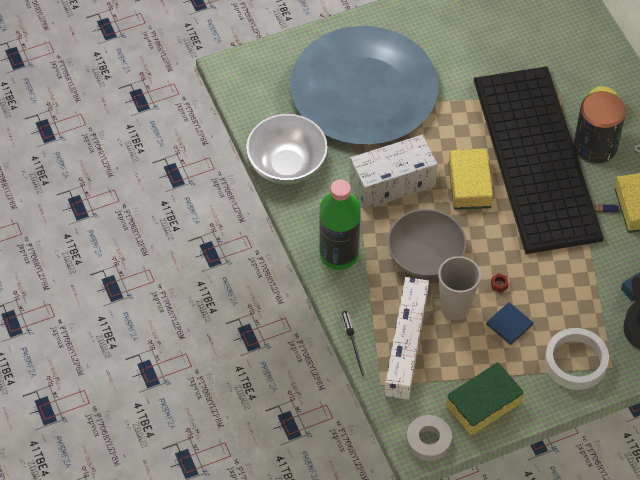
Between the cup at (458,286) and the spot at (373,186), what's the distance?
0.22 metres

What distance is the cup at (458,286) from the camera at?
3.08 metres

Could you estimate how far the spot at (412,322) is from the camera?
3.02 metres

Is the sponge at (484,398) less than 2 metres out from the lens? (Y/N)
N

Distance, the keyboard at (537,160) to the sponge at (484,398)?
0.47 metres

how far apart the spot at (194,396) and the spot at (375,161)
0.85 metres

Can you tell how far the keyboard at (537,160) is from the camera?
3.22 metres

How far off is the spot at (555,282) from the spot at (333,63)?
0.56 metres

